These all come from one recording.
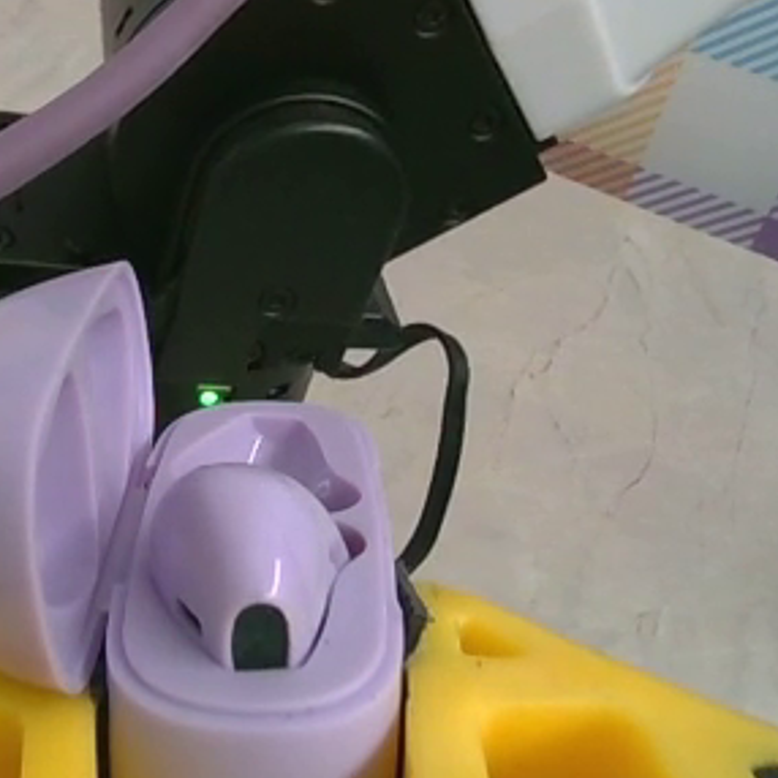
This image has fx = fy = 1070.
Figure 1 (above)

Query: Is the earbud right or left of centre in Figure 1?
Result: left
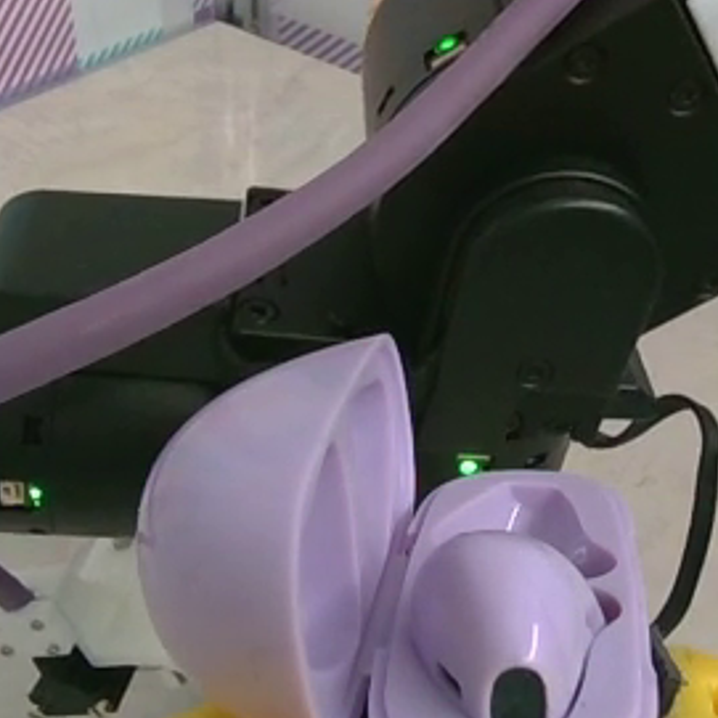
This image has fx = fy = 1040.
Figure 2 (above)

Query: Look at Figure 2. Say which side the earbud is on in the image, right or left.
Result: right
